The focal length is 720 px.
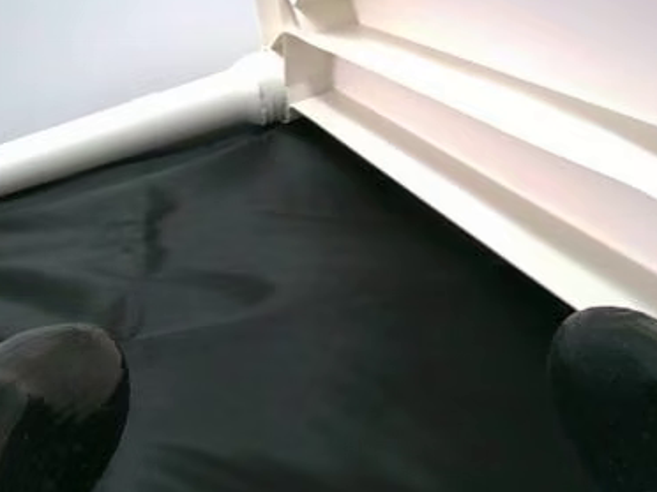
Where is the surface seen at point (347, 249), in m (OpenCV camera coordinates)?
(0.008, 0.002, 0.343)

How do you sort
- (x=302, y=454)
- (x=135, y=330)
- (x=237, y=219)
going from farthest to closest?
(x=237, y=219) > (x=135, y=330) > (x=302, y=454)

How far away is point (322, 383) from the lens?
0.259 metres

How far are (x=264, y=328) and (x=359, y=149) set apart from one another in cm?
16.1

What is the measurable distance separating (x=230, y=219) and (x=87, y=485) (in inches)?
12.38

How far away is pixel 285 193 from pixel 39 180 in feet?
0.597

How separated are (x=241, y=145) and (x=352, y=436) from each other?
286 mm

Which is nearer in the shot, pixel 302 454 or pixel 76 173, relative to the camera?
pixel 302 454

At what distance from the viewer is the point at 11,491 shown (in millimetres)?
62

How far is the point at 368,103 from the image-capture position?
43.7 cm

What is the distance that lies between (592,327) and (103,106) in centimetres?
52.1

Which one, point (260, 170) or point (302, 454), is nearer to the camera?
point (302, 454)

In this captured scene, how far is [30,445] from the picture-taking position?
0.066 m

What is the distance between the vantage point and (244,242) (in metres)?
0.365

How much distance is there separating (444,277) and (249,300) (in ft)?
0.278

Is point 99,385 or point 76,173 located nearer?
point 99,385

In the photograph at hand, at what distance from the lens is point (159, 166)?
47.2cm

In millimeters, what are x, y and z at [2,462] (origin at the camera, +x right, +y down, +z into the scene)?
(-30, 20, 61)

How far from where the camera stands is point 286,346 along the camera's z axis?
0.922ft

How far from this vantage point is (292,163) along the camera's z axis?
44.3cm

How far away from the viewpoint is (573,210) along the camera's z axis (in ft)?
0.888

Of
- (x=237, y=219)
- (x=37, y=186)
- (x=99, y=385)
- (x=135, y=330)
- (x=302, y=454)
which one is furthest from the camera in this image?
(x=37, y=186)

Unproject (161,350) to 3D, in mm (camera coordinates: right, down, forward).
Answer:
(-69, 43, 291)
